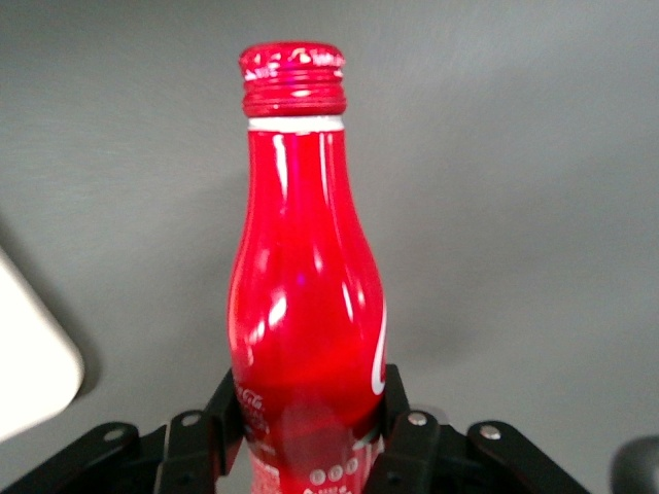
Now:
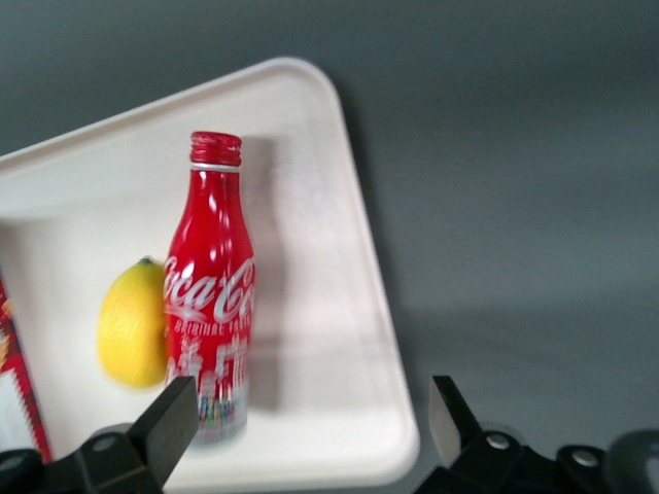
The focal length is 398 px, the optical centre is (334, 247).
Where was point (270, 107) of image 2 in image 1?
out of view
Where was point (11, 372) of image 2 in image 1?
out of view
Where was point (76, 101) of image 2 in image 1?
out of view
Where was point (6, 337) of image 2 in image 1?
out of view
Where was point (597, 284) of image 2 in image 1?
[187, 187]
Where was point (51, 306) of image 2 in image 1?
out of view
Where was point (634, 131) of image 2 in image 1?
[162, 35]
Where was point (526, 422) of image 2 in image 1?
[179, 329]
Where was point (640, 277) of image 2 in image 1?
[219, 172]
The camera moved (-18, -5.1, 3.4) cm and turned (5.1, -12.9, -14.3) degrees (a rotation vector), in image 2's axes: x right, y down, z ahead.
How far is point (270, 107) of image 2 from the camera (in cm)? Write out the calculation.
In image 1: out of view, so can't triangulate
Depth ≈ 25.2 cm
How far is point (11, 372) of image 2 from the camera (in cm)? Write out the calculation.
In image 1: out of view, so can't triangulate
Depth ≈ 31.0 cm
